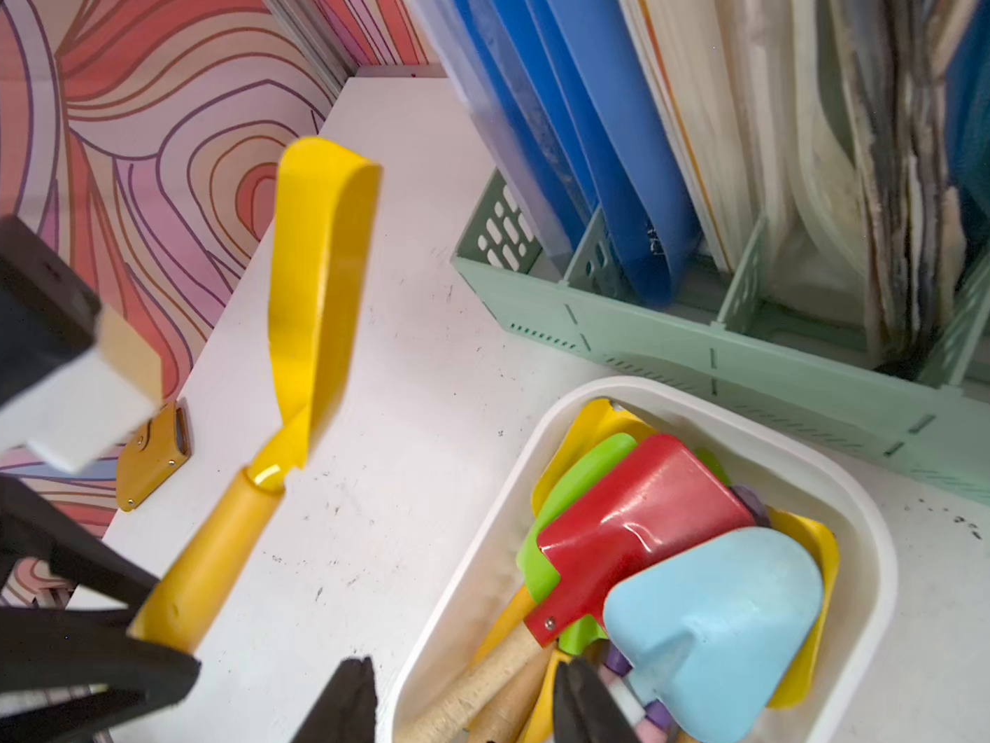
Q: As seen in the frame, on which horizontal side of the fingertips is the red shovel seen at (657, 505)?
A: Right.
Q: gripper needs to avoid the storage box seen at (792, 474) — move left or right?
A: Left.
